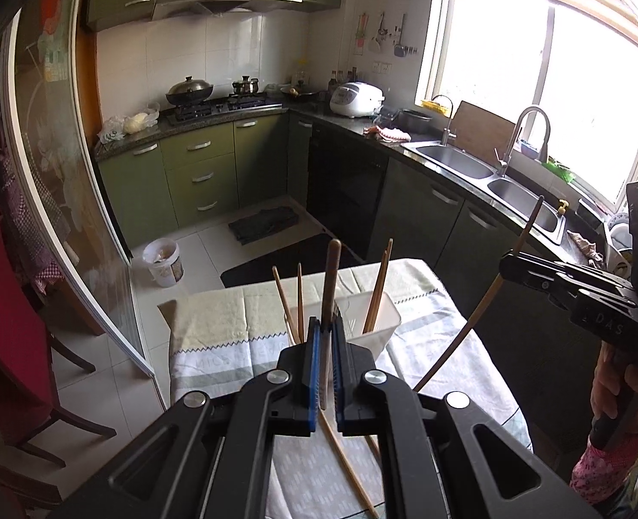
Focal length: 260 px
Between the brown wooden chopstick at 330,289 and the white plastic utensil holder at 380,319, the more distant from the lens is the white plastic utensil holder.
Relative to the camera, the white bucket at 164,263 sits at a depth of one thousand two hundred seventy-six millimetres.
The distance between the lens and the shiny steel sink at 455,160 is one thousand one hundred sixty-four millimetres.
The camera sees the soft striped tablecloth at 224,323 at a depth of four hundred seventy-three millimetres.
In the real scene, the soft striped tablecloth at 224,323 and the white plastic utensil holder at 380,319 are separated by two hundred ninety-six millimetres, point to point.
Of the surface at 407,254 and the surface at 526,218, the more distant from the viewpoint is the surface at 407,254.
